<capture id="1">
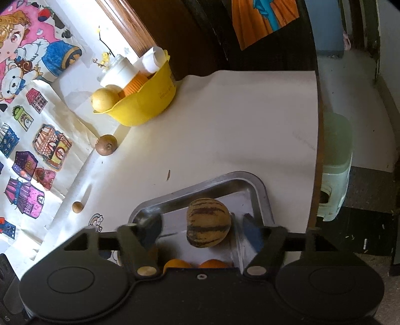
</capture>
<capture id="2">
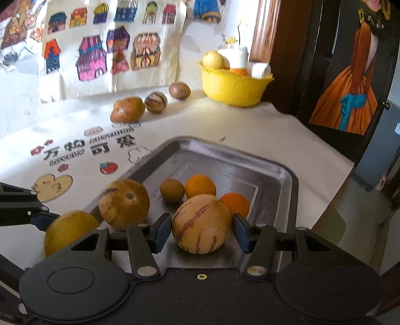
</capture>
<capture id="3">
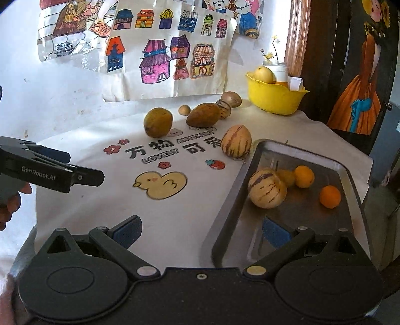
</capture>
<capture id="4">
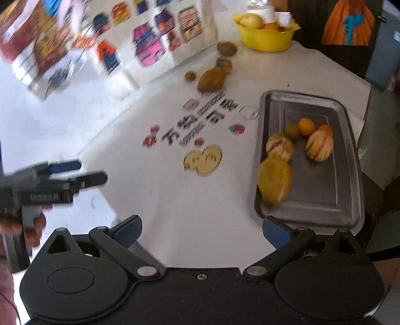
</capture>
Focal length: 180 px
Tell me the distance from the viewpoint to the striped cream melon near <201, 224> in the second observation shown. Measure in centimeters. About 13.8 cm.
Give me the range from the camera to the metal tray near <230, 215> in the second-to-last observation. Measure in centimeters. Approximately 19.6 cm.
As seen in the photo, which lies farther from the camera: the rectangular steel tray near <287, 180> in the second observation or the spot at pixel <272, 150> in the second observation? The spot at pixel <272, 150> in the second observation is more distant.
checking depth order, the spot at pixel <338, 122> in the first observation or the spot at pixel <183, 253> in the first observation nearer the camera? The spot at pixel <183, 253> in the first observation is closer.
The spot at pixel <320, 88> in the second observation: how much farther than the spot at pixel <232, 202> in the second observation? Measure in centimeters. Around 44.0 cm, I think.
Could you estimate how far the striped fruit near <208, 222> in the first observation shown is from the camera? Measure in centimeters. About 17.4 cm from the camera.
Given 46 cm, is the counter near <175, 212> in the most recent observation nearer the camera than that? Yes
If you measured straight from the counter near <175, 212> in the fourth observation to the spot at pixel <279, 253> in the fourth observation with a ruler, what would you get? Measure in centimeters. Approximately 24.5 cm.
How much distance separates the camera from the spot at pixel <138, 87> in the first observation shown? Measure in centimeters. I'd estimate 35.5 cm.
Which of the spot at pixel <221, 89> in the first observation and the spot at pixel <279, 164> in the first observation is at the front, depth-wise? The spot at pixel <279, 164> in the first observation.
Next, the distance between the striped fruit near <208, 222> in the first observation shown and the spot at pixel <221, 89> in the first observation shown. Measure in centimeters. Around 29.2 cm.
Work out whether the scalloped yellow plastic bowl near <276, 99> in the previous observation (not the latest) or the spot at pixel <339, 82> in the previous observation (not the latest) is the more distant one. The spot at pixel <339, 82> in the previous observation (not the latest) is further.
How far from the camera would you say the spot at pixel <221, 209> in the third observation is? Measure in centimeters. Approximately 20.0 cm.
